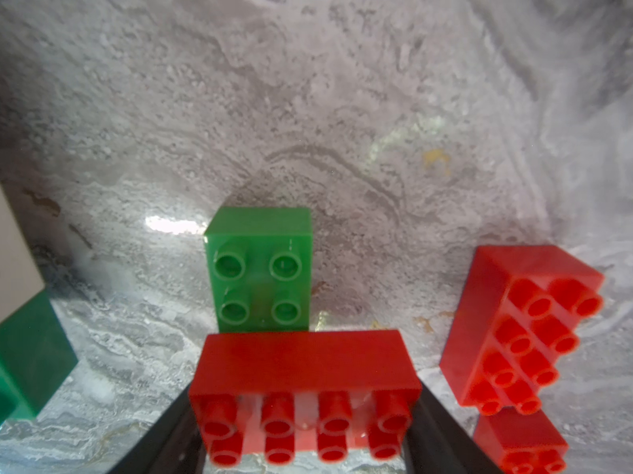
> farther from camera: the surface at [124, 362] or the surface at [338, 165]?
The surface at [124, 362]
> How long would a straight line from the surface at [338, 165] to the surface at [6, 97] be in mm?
100 millimetres
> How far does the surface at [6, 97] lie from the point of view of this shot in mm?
72 millimetres
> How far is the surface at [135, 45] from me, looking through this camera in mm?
69 millimetres
